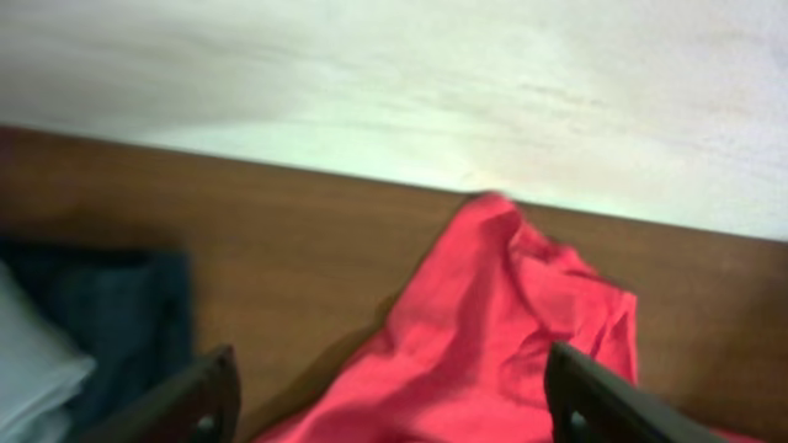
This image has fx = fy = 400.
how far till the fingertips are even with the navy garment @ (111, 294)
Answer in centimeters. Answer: Something like 11.8 cm.
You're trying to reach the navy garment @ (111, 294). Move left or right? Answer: Pretty sure it's left.
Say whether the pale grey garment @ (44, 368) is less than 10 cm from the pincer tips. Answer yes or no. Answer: no
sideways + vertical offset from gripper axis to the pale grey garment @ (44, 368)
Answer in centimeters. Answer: Shift 17.4 cm left and 8.0 cm down.
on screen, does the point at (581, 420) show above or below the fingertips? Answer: In the image, the point at (581, 420) is below the fingertips.
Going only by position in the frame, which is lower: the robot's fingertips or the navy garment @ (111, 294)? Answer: The robot's fingertips are lower in the frame.
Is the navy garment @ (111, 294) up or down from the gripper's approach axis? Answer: The gripper should go down.
